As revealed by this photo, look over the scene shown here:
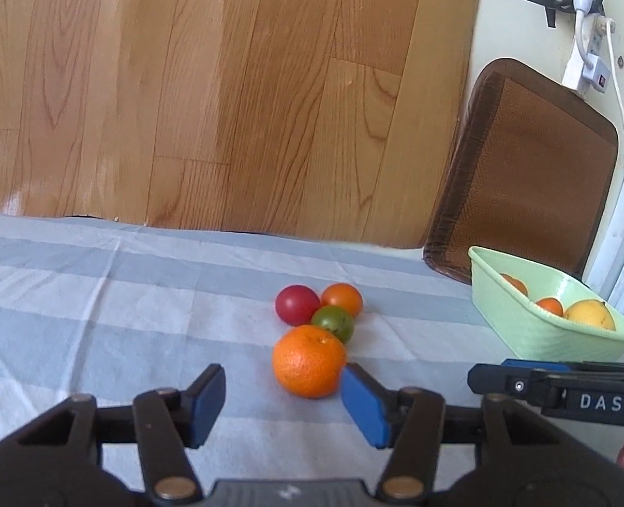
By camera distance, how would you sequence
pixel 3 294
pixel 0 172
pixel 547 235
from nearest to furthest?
pixel 3 294, pixel 0 172, pixel 547 235

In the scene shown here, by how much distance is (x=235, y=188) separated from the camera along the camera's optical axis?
42.8cm

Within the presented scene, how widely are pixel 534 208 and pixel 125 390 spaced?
0.573m

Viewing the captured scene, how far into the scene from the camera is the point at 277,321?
0.265 m

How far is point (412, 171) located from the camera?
46.9cm

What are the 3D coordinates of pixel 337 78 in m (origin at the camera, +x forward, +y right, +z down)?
(0.407, 0.031, -0.199)

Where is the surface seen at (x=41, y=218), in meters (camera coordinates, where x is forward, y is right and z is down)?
(0.350, -0.298, -0.045)

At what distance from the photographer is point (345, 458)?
0.163m

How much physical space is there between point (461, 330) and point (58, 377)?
0.999 feet

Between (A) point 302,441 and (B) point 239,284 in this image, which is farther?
(B) point 239,284

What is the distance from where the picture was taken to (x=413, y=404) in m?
0.094

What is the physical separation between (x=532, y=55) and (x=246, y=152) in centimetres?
42.7

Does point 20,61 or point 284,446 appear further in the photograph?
point 20,61

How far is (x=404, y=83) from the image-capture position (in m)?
0.420

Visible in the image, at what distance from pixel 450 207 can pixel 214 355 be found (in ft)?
1.265

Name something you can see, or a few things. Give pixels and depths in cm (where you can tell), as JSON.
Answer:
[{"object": "brown woven mat", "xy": [523, 176], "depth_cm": 48.8}, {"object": "wood-pattern board", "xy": [176, 83], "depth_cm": 37.1}, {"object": "red tomato", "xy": [296, 305], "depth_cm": 25.5}, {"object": "bowl", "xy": [533, 331], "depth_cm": 27.1}, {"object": "small orange tomato", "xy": [342, 298]}, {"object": "green tomato", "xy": [332, 323]}]

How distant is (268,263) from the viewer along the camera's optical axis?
1.210 feet

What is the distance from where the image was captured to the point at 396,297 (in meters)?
0.354
